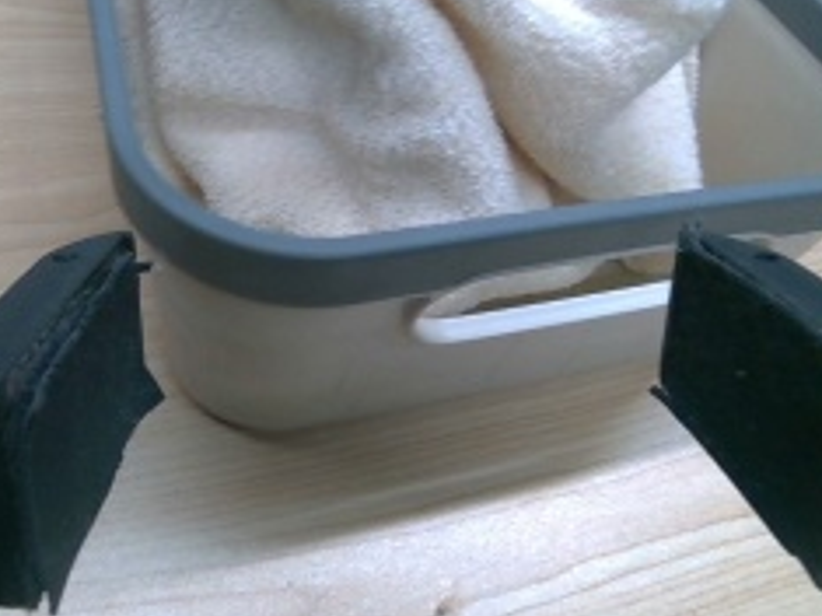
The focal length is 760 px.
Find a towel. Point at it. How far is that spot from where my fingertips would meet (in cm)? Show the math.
Where the fingertips would meet: pixel (390, 285), depth ~ 11.4 cm
Towel: pixel (404, 8), depth ~ 15.9 cm
Forward = object depth - fingertip depth = 15.9 - 11.4 = 4.5 cm
Right of the fingertips ~ 0.7 cm
Down from the fingertips ~ -5.5 cm
Distance = sqrt(forward**2 + right**2 + down**2) = sqrt(4.5**2 + 0.7**2 + (-5.5)**2) = 7.1 cm
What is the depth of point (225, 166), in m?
0.200
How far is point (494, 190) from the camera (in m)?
0.177
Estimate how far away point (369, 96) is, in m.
0.176
